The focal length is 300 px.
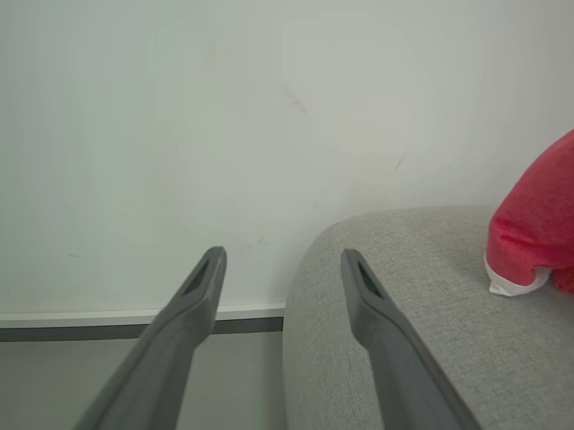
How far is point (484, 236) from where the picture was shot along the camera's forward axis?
247mm

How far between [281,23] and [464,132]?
11.66 inches

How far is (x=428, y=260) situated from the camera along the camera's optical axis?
8.91 inches

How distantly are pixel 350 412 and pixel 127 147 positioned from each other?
39.9cm

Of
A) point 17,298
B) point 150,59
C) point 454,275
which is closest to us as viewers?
point 454,275

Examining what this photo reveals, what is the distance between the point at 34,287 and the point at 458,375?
0.626 metres

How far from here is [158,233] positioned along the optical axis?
456 mm

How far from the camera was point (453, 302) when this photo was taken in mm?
186

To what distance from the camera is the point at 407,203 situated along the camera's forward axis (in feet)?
1.566

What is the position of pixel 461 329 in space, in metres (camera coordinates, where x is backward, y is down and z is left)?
(-0.169, 0.069, -0.106)

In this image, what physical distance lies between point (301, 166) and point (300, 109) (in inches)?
3.03

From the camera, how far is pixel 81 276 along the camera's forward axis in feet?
1.574

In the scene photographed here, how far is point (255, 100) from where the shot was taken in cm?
38.3

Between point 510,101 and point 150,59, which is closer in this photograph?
point 150,59

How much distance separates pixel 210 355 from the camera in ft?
1.708

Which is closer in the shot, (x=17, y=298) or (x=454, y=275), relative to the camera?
(x=454, y=275)

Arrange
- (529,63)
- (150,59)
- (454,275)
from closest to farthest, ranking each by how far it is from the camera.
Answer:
(454,275) → (150,59) → (529,63)

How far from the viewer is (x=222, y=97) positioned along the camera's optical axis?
14.83 inches

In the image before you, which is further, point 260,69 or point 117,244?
point 117,244

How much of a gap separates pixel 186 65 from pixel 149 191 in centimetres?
17.8

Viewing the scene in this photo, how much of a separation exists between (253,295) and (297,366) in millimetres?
297

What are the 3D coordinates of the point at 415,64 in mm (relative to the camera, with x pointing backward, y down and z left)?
(-381, -193, -164)

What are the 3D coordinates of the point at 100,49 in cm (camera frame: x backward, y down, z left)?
(-34.0, -19.1, 21.6)
